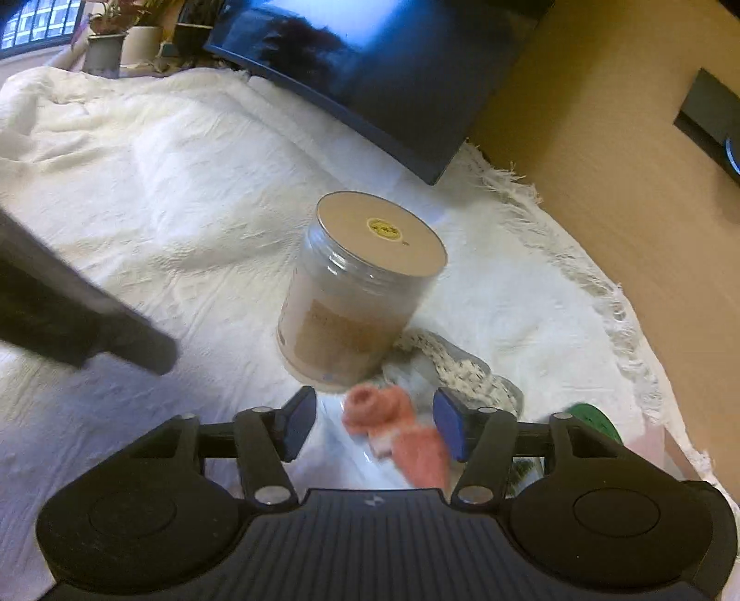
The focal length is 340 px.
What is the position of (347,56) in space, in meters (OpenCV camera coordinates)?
(-0.029, -0.289, 0.306)

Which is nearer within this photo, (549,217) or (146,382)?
(146,382)

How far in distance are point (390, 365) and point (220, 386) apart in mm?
109

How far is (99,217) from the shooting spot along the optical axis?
0.730ft

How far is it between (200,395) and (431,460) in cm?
13.0

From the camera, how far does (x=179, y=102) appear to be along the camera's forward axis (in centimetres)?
34.4

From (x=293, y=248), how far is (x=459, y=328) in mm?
157

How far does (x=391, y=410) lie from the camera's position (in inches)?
7.06

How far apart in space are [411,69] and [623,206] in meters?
0.254

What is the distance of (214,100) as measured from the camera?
0.383 metres

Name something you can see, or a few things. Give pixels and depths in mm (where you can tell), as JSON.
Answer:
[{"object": "white blanket", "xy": [185, 222], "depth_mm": 233}, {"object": "wooden wall", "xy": [625, 139], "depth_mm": 250}, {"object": "dark monitor", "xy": [370, 65], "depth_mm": 291}, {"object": "green-lidded jar", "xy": [597, 421]}, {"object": "tan-lidded jar", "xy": [366, 287], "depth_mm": 159}]

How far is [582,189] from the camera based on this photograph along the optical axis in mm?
300

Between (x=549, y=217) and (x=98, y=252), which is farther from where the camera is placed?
(x=549, y=217)

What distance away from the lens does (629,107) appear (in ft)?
0.765

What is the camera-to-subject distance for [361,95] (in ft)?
1.014

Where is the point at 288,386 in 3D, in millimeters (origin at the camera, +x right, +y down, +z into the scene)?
(-50, 44, 199)

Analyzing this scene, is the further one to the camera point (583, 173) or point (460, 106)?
point (583, 173)

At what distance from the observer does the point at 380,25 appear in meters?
0.267
